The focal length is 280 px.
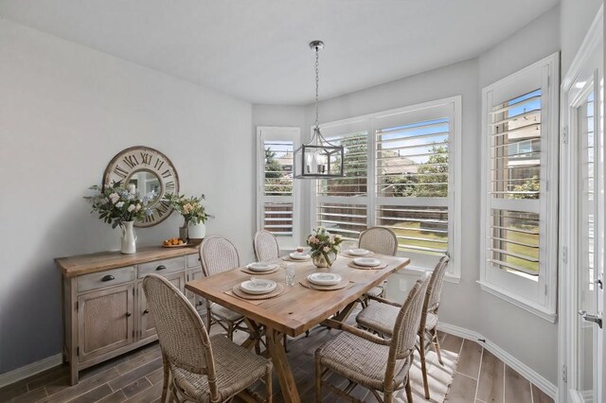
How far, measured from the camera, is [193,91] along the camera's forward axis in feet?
11.6

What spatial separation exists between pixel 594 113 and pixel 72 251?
12.8ft

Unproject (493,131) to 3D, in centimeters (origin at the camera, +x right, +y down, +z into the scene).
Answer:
(179, -65, 264)

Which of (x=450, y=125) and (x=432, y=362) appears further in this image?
(x=450, y=125)

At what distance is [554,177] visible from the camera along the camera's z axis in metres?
2.11

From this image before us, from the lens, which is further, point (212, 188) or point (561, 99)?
point (212, 188)

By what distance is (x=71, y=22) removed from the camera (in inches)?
89.3

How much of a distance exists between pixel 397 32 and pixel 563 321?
2.48 m

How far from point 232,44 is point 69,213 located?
215 cm

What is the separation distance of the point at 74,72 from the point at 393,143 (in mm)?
3359

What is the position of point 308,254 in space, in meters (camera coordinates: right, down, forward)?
(0.05, 0.55, 2.93)

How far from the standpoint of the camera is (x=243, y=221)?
414 centimetres

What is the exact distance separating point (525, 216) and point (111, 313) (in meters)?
3.59

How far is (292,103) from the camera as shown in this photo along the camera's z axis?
423cm

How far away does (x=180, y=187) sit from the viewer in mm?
3396

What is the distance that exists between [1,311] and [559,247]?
433cm

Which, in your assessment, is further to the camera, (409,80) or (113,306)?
(409,80)

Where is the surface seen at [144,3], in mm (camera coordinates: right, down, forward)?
(-1145, -1432, 2033)

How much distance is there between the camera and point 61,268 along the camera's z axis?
90.2 inches

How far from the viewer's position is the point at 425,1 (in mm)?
2014

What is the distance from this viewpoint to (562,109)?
77.3 inches

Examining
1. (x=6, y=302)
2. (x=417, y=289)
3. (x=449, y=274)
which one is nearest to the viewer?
(x=417, y=289)

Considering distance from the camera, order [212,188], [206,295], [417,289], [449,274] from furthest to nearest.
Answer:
[212,188]
[449,274]
[206,295]
[417,289]
